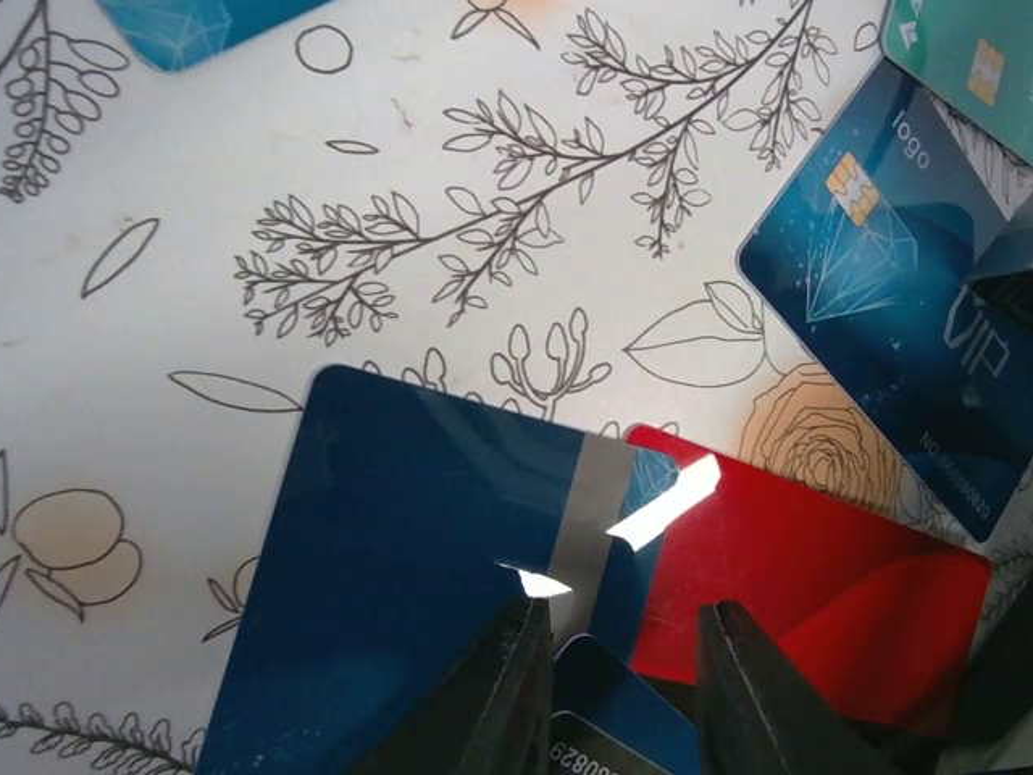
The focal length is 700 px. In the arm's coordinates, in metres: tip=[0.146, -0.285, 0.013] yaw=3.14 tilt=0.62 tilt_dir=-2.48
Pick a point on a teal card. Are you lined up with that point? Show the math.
Teal card: pixel (991, 65)
Where the gripper would land if it went straight down: (593, 613)
Gap right in the image: about 0.088 m
Gap up in the image: about 0.092 m
Image right, in the arm's axes = (cos(yaw), sin(yaw)) = (cos(3.14), sin(3.14)) = (-1.000, 0.002)
Image up, in the arm's axes = (-sin(yaw), cos(yaw)) = (-0.002, -1.000)
Move = gap right * image right + gap up * image up = 0.088 * (-1.000, 0.002) + 0.092 * (-0.002, -1.000) = (-0.088, -0.092) m
New position = tip + move = (0.146, -0.285) + (-0.088, -0.092) = (0.058, -0.377) m
Length of the move = sqrt((-0.088)^2 + (-0.092)^2) = 0.127 m
Lined up (within 0.02 m)? 0.127 >= 0.02, so no
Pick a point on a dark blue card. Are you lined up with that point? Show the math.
Dark blue card: pixel (412, 580)
Where the gripper would land if it went straight down: (593, 613)
Gap right in the image: about -0.026 m
Gap up in the image: about 0.009 m
Image right, in the arm's axes = (cos(yaw), sin(yaw)) = (cos(3.14), sin(3.14)) = (-1.000, 0.002)
Image up, in the arm's axes = (-sin(yaw), cos(yaw)) = (-0.002, -1.000)
Move = gap right * image right + gap up * image up = -0.026 * (-1.000, 0.002) + 0.009 * (-0.002, -1.000) = (0.026, -0.009) m
New position = tip + move = (0.146, -0.285) + (0.026, -0.009) = (0.172, -0.294) m
Length of the move = sqrt(0.026^2 + (-0.009)^2) = 0.028 m
Lined up (within 0.02 m)? 0.028 >= 0.02, so no
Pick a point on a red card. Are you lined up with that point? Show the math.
Red card: pixel (830, 580)
Where the gripper would land if it went straight down: (593, 613)
Gap right in the image: about 0.047 m
Gap up in the image: about -0.004 m
Image right, in the arm's axes = (cos(yaw), sin(yaw)) = (cos(3.14), sin(3.14)) = (-1.000, 0.002)
Image up, in the arm's axes = (-sin(yaw), cos(yaw)) = (-0.002, -1.000)
Move = gap right * image right + gap up * image up = 0.047 * (-1.000, 0.002) + (-0.004) * (-0.002, -1.000) = (-0.047, 0.004) m
New position = tip + move = (0.146, -0.285) + (-0.047, 0.004) = (0.099, -0.281) m
Length of the move = sqrt((-0.047)^2 + 0.004^2) = 0.047 m
Lined up (within 0.02 m)? 0.047 >= 0.02, so no
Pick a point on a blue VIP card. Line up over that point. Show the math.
Blue VIP card: pixel (894, 305)
Where the gripper would land if it went straight down: (593, 613)
Gap right in the image: about 0.063 m
Gap up in the image: about 0.045 m
Image right, in the arm's axes = (cos(yaw), sin(yaw)) = (cos(3.14), sin(3.14)) = (-1.000, 0.002)
Image up, in the arm's axes = (-sin(yaw), cos(yaw)) = (-0.002, -1.000)
Move = gap right * image right + gap up * image up = 0.063 * (-1.000, 0.002) + 0.045 * (-0.002, -1.000) = (-0.063, -0.045) m
New position = tip + move = (0.146, -0.285) + (-0.063, -0.045) = (0.083, -0.330) m
Length of the move = sqrt((-0.063)^2 + (-0.045)^2) = 0.077 m
Lined up already (within 0.02 m)? 0.077 >= 0.02, so no
